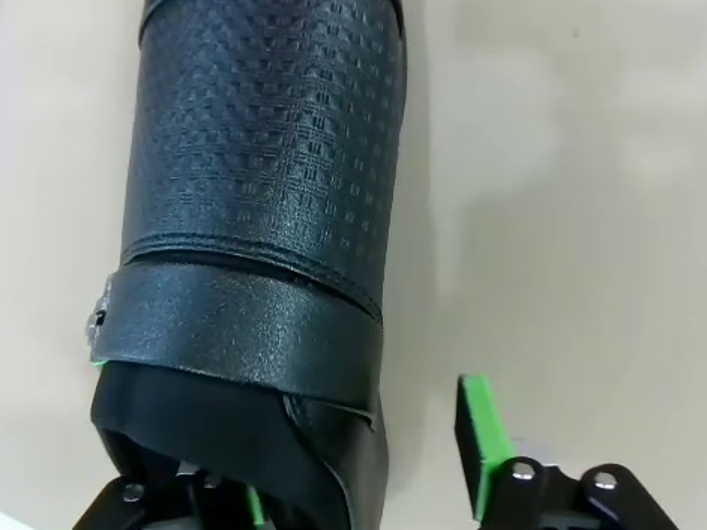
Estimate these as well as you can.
**Between the shoe at [269, 137] and the spot at [664, 72], what's the distance? Answer in a sentence.**
In the real scene, the shoe at [269, 137] and the spot at [664, 72] are separated by 121 mm, point to point.

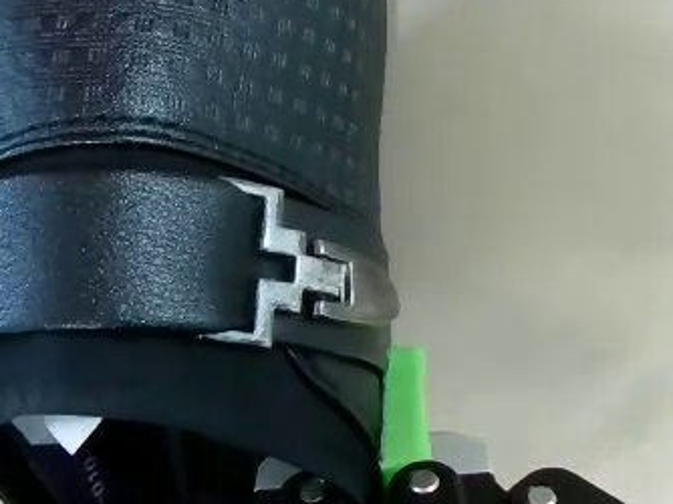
**Between the spot at [148, 297] and the black shoe at [168, 41], what's the distance? Answer in a sentence.**
In the real scene, the spot at [148, 297] and the black shoe at [168, 41] are separated by 39 mm, point to point.

